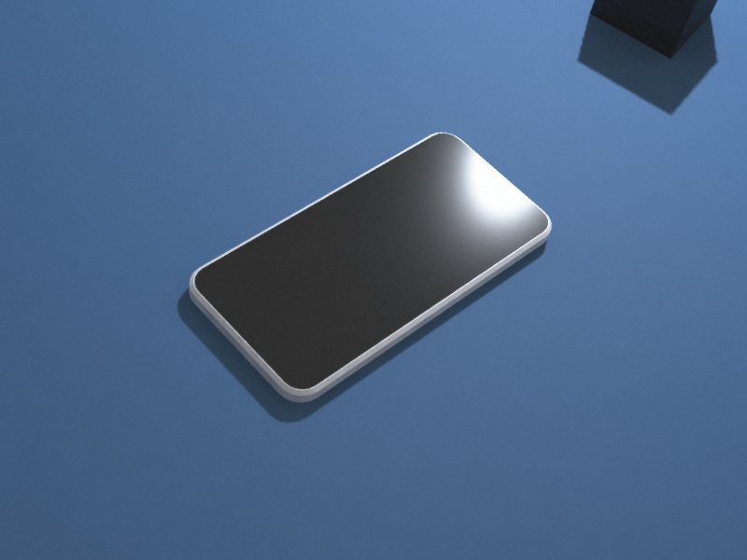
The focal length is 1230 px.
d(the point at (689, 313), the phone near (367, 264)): 14.6 cm
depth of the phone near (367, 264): 52.1 cm
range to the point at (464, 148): 57.2 cm
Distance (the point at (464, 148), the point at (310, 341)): 13.5 cm
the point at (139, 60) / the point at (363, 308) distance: 17.9 cm
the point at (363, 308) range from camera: 50.6 cm
